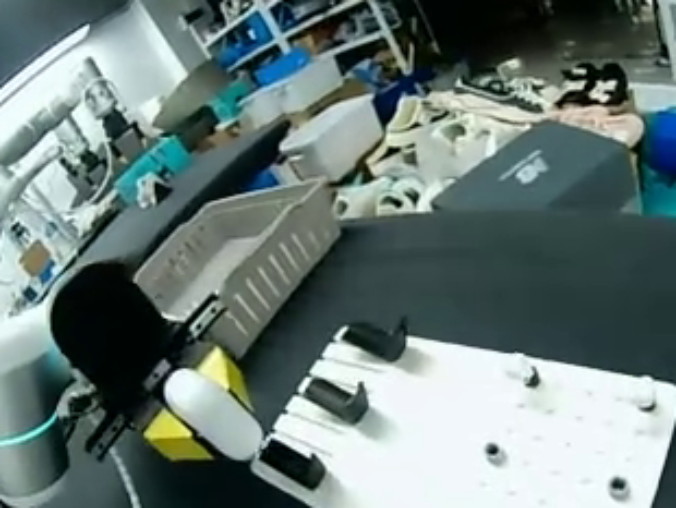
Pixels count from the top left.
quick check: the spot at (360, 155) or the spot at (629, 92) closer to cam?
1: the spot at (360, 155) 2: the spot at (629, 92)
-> 2
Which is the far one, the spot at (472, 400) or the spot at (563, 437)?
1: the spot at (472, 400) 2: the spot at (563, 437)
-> 1
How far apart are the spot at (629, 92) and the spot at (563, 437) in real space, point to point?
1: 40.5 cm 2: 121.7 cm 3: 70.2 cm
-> 2
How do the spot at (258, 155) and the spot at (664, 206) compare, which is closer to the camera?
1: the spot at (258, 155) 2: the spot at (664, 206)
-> 2
